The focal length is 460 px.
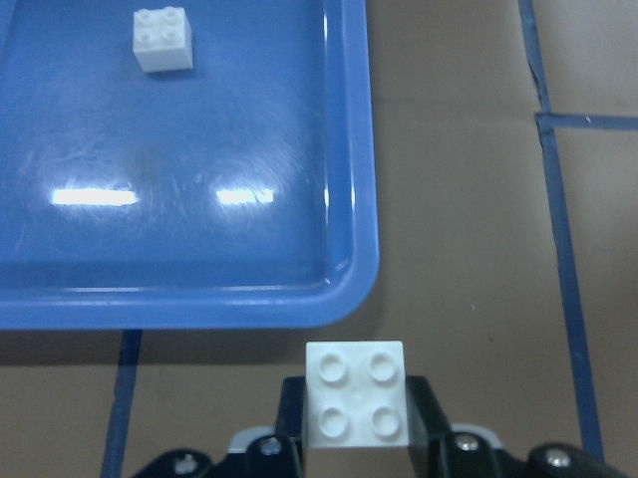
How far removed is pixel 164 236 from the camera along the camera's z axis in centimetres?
26.5

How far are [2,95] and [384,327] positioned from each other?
28.2 cm

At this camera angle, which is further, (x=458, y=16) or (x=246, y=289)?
(x=458, y=16)

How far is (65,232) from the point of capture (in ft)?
0.872

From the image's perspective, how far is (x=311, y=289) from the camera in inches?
9.89

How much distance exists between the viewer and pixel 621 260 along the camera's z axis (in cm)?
25.9

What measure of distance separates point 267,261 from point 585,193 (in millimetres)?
192

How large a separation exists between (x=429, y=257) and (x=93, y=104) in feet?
0.754

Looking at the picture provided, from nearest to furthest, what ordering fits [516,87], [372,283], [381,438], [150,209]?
[381,438] → [372,283] → [150,209] → [516,87]

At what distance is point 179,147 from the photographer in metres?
0.284

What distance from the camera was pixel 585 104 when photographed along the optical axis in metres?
0.295

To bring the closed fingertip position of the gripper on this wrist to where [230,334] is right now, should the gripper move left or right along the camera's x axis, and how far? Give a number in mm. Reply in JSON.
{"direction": "left", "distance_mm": 60}

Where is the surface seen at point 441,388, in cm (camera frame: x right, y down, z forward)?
(6.1, 7.6, 23.6)

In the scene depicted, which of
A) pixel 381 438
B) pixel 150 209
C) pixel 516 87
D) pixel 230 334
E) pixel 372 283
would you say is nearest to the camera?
pixel 381 438

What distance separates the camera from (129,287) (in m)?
0.255

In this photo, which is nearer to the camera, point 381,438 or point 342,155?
point 381,438

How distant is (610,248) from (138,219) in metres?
0.270

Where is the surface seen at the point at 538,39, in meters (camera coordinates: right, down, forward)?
(0.148, -0.136, 0.313)

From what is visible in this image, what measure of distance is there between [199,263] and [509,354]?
0.568 feet

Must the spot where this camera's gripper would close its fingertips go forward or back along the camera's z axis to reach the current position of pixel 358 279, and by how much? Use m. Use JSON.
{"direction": "forward", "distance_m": 0.060}

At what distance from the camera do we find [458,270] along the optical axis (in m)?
0.257

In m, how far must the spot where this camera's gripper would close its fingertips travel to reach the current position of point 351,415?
0.016

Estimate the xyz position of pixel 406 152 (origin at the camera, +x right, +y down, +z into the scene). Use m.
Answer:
(0.052, -0.053, 0.284)

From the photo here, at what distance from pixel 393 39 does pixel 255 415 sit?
9.89 inches

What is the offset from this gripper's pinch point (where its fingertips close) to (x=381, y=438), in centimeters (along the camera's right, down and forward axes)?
(0.7, 0.4, -1.7)

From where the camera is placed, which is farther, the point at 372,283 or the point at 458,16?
the point at 458,16

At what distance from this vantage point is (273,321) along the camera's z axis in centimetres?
21.6
